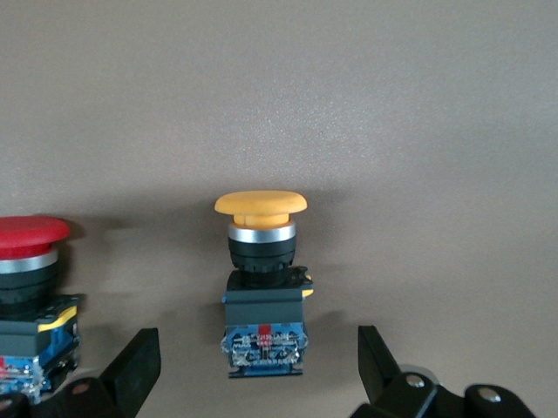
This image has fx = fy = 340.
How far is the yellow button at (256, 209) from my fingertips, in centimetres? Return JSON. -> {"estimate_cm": 6.5}
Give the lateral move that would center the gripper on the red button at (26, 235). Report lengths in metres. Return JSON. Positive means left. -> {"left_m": 0.093}
